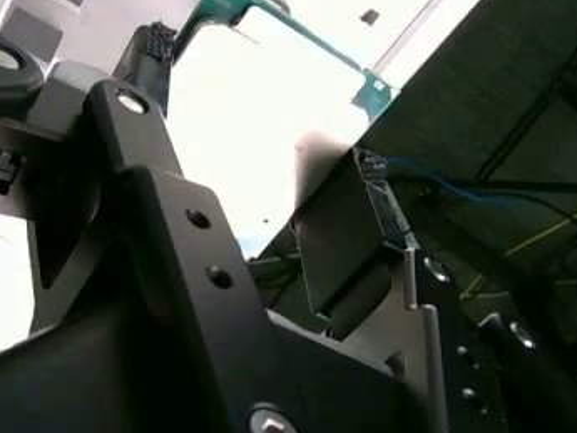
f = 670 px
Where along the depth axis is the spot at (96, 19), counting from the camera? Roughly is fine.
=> ~34 centimetres
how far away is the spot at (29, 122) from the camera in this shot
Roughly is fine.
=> ~11 centimetres
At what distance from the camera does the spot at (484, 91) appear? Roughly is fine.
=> ~132 centimetres
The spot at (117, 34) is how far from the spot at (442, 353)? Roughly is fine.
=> ~29 centimetres
